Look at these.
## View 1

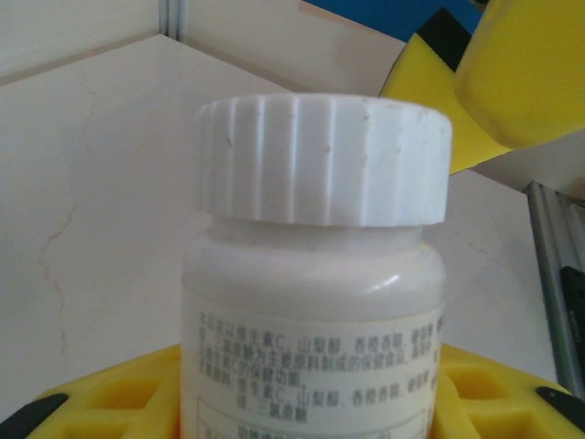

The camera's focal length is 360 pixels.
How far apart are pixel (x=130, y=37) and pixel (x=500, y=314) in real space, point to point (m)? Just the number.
0.700
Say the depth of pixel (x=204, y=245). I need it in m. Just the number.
0.058
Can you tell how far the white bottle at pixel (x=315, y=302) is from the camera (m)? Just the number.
0.048
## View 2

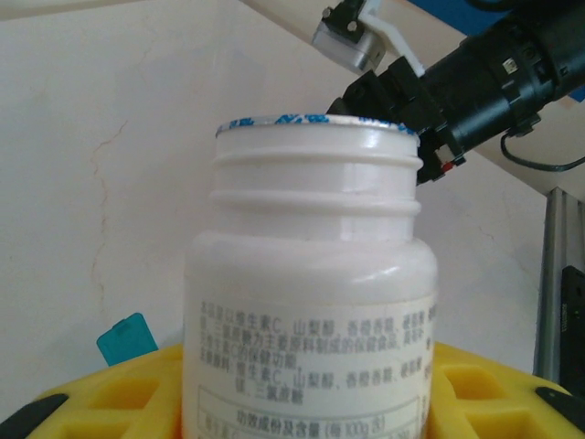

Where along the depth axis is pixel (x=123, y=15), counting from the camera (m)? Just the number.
0.517
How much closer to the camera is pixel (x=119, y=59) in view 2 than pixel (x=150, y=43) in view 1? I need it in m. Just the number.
0.174
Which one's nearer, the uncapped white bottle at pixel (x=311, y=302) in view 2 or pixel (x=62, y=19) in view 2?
uncapped white bottle at pixel (x=311, y=302) in view 2
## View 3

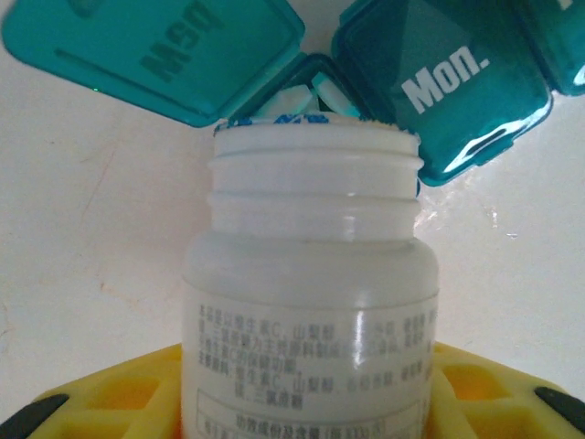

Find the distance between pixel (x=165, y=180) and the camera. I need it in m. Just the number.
0.104
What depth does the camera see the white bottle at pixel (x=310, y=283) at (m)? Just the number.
0.051
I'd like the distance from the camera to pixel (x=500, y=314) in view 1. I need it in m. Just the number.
0.383
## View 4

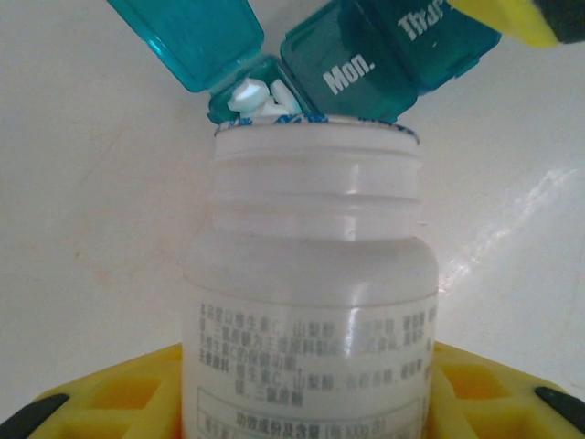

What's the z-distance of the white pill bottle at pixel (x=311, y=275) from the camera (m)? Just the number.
0.049
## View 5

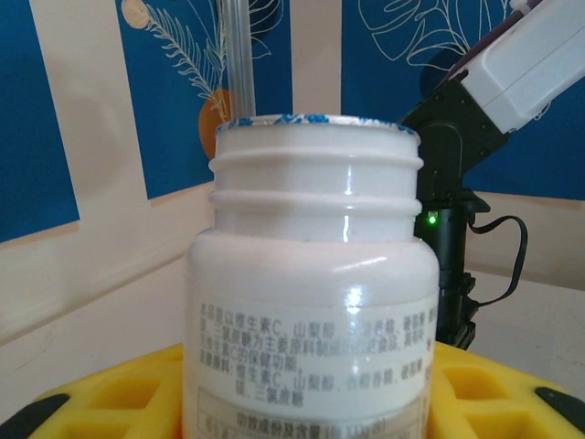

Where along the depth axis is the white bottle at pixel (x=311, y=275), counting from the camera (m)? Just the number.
0.047
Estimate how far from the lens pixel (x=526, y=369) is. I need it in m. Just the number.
0.387
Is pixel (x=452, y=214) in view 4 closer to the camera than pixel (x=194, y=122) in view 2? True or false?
True
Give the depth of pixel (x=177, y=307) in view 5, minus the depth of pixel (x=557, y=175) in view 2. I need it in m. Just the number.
-0.082
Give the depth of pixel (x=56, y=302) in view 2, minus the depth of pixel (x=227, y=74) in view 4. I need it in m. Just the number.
0.144
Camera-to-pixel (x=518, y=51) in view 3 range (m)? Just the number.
0.064
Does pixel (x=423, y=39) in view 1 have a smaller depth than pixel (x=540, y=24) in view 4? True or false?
False
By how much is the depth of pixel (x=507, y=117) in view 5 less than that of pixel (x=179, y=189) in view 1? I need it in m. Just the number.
0.157
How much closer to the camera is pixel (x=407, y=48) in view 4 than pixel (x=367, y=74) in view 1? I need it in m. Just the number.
0.512
